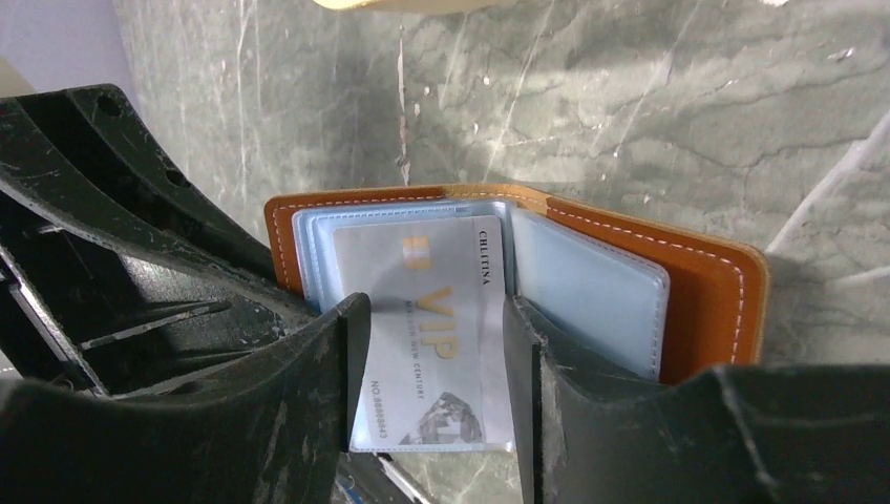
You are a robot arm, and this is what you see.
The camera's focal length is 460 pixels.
- fingertip-to-white credit card at pixel (424, 267) lateral offset: left by 3 mm
- the brown leather cover at pixel (718, 272) camera depth: 90 mm
- lens-to-white credit card at pixel (424, 267) distance: 138 mm
- lateral correction for the brown leather cover at pixel (718, 272): right
